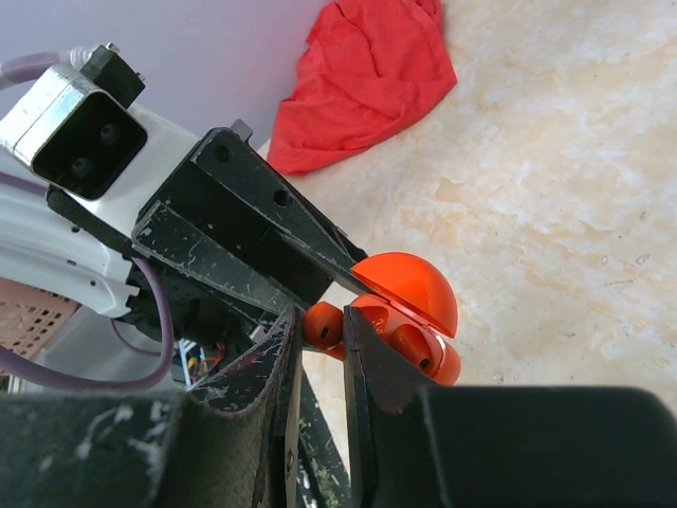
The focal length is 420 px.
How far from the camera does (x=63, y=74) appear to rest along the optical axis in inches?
6.11

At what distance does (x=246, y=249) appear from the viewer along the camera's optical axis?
0.21m

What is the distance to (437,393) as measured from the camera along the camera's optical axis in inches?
1.38

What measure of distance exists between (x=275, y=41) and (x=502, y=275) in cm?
51.1

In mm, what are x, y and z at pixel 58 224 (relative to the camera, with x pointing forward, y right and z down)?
(319, -217, -25)

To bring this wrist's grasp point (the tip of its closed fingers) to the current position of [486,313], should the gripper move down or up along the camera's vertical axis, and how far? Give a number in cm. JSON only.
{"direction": "down", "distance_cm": 3.0}

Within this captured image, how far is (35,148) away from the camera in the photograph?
150mm

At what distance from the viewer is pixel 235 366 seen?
0.295ft

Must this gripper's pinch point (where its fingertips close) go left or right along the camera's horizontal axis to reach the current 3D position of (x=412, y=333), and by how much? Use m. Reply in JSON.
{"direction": "right", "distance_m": 0.029}

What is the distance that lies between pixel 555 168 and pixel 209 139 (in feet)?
1.10

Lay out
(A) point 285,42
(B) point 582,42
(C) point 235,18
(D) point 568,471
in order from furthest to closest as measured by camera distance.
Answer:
(A) point 285,42
(C) point 235,18
(B) point 582,42
(D) point 568,471

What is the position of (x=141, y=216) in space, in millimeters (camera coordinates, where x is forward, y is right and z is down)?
(184, -88, -18)

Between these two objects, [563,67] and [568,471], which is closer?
[568,471]

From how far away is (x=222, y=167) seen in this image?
0.18m

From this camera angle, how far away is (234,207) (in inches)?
7.81

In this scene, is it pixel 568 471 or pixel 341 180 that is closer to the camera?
pixel 568 471

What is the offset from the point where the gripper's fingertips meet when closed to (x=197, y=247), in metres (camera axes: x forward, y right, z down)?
(0.031, -0.058, -0.025)

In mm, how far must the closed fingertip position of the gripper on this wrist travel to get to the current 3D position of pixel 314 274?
77

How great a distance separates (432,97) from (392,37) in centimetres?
10.3

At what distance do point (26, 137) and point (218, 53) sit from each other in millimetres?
549

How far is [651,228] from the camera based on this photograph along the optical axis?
32.6cm

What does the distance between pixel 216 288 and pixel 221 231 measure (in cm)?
3.2

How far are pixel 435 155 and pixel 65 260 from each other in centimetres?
39.3

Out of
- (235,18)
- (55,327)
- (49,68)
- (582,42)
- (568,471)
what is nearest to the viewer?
(568,471)

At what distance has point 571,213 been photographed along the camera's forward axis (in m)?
0.36

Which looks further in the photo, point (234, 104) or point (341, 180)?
point (234, 104)

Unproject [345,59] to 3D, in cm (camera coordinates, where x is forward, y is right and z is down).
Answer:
(56.6, 1.0, -27.1)
